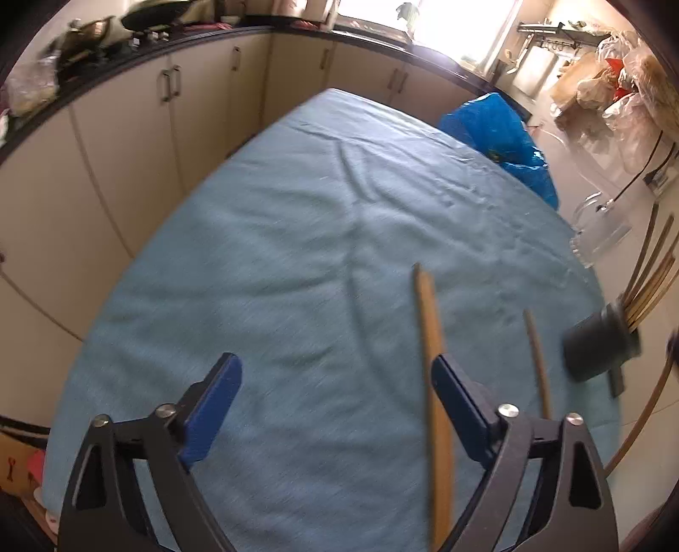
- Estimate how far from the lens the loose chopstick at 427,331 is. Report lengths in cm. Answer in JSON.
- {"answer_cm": 18.3}
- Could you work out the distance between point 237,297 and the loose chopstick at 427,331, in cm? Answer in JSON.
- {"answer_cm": 13.6}
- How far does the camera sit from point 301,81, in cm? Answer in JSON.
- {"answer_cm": 112.5}
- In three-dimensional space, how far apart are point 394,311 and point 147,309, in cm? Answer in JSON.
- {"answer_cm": 17.4}
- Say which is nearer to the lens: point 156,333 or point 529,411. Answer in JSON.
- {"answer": "point 156,333"}
